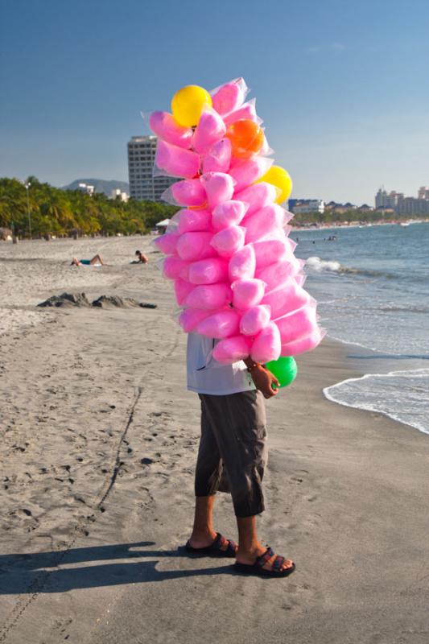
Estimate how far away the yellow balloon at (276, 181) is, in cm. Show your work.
Opposite edges: (266, 171), (290, 196)
Real size ≈ 16.7 cm
Size in pixels = sqrt((290 - 266)^2 + (196 - 171)^2) = 35 px
Focal length ≈ 690 px
Distance from the camera = focal length * real size / size in pixels = 690 * 16.7 / 35 = 329.2 cm
